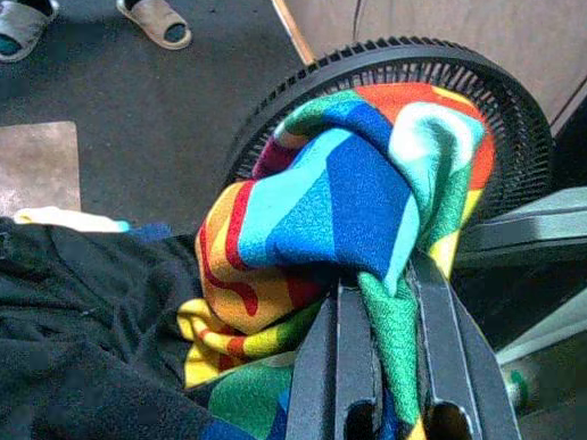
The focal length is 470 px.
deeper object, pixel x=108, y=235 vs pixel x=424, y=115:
pixel x=108, y=235
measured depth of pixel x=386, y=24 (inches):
33
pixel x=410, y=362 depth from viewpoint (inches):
3
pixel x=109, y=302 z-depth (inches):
11
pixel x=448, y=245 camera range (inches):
4
